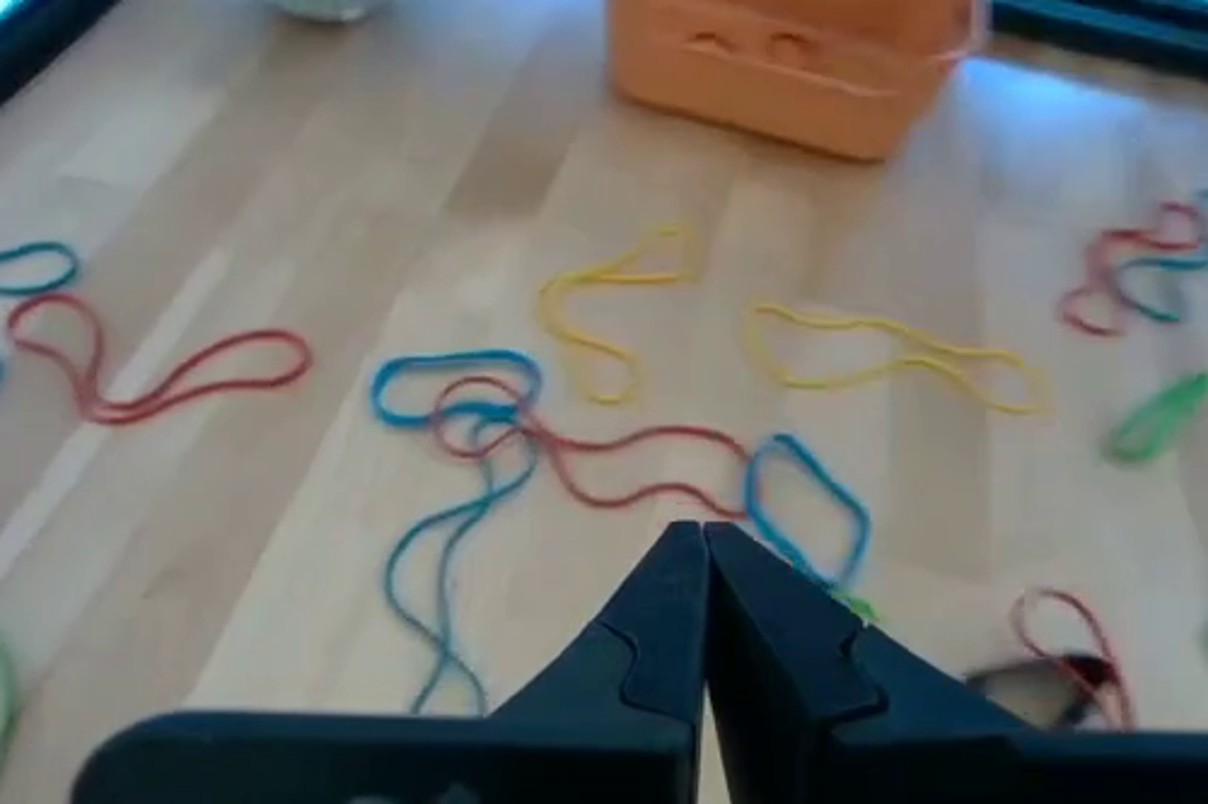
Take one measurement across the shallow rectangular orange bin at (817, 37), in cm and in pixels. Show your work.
Actual span: about 17.9 cm
Edges: (612, 70), (950, 70)
Span in the image = 950 - 612 = 338 px
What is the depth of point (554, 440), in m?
0.333
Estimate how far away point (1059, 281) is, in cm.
42.1
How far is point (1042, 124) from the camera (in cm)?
49.6
